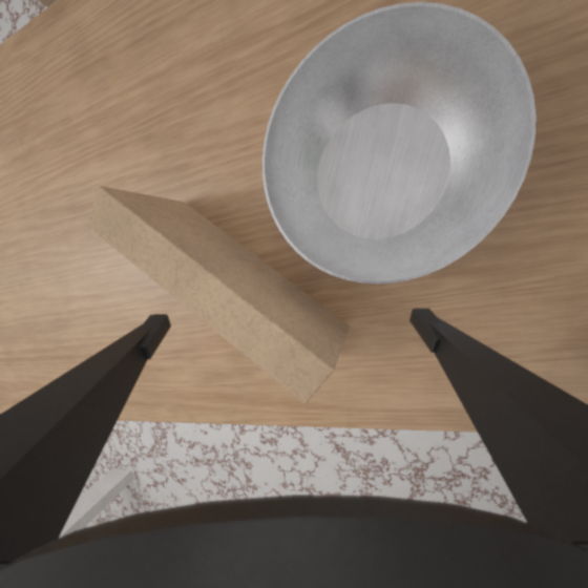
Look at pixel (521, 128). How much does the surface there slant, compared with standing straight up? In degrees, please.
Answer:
13°
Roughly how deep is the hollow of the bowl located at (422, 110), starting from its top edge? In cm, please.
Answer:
5.2cm
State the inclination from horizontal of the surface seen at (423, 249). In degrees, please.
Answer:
53°
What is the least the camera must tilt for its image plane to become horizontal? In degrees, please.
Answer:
21°
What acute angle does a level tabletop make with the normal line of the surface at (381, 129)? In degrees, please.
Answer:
90°
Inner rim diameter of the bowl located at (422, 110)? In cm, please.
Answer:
17.4cm
